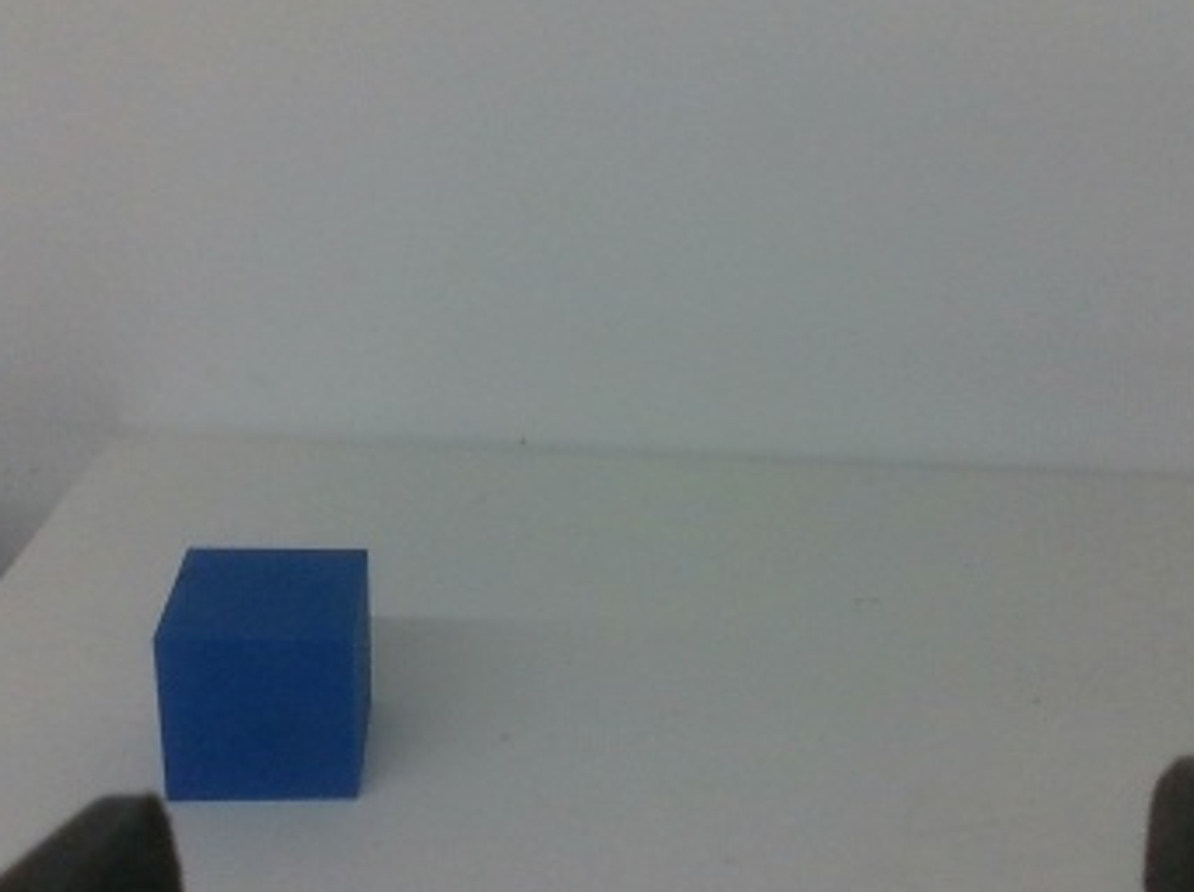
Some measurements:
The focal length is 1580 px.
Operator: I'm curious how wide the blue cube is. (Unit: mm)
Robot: approx. 55mm
